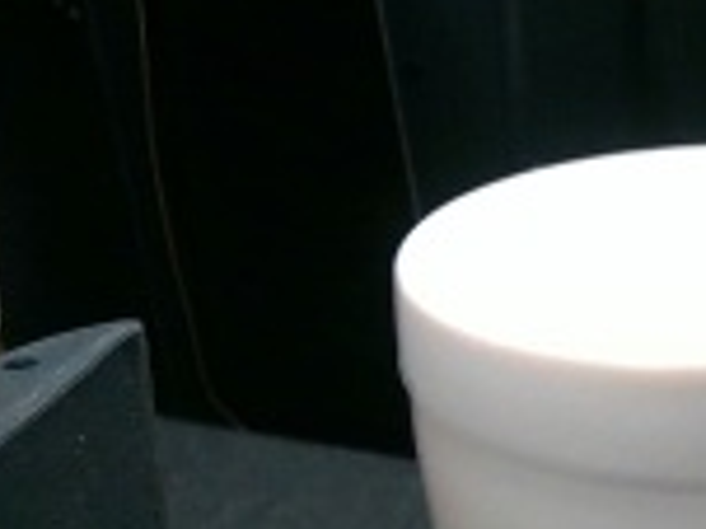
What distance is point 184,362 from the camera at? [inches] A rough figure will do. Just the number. 58
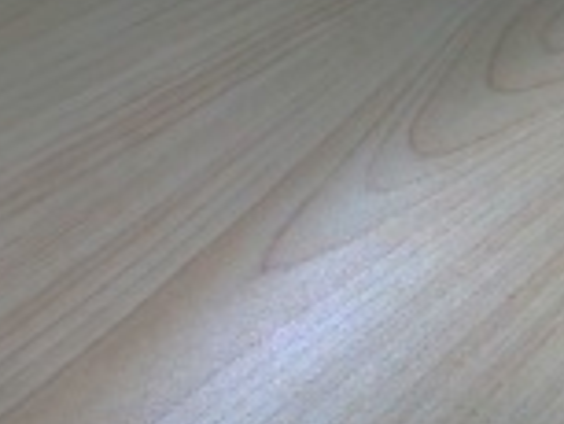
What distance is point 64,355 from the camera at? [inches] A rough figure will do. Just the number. 6
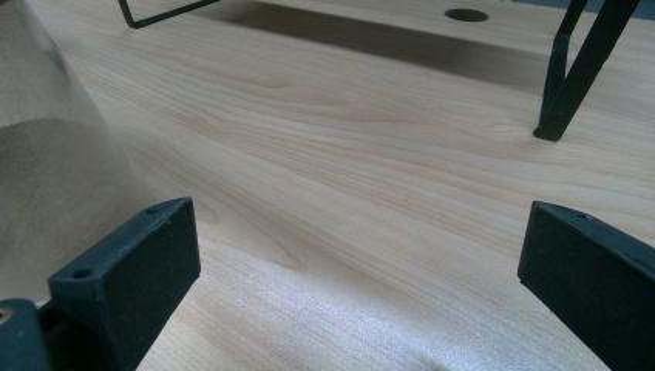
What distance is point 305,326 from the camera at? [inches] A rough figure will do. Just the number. 5
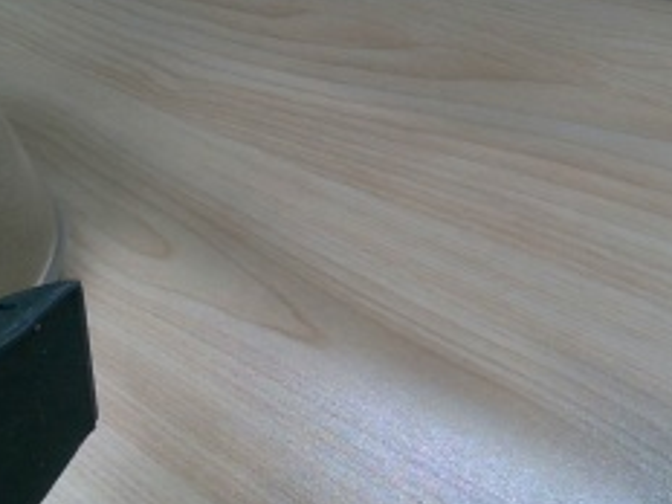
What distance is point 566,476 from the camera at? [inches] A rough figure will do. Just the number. 6
